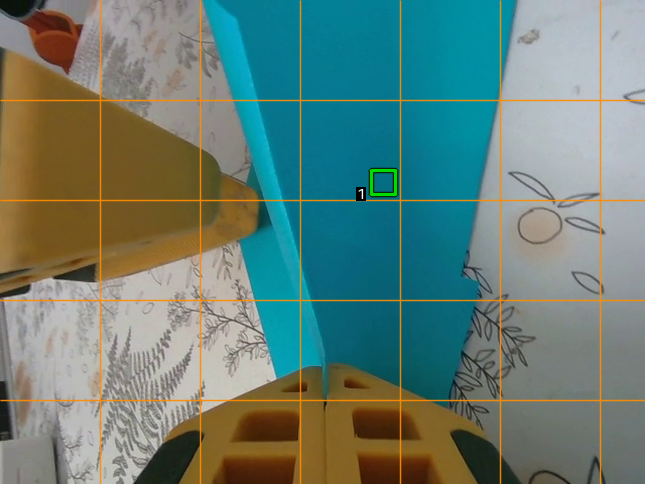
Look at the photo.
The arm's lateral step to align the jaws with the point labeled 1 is 1.3 centimetres to the right.
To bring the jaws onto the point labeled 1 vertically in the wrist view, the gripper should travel 4.4 centimetres up.
